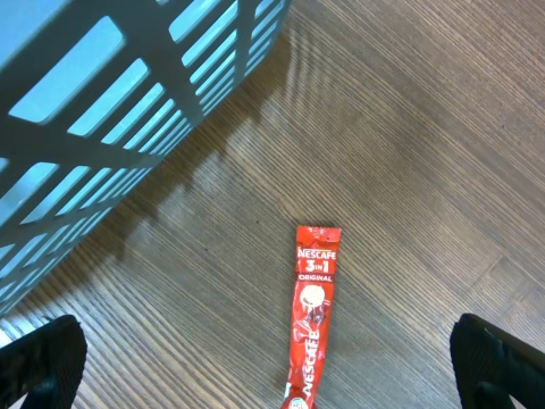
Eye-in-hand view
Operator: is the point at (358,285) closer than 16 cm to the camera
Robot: No
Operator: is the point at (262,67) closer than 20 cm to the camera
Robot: No
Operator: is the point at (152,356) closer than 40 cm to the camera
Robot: Yes
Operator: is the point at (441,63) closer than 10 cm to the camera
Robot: No
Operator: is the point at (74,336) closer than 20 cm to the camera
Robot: Yes
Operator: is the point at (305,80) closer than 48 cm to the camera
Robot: Yes
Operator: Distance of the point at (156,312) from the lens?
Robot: 28.6 cm
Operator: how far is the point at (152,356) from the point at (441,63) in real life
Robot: 32.7 cm
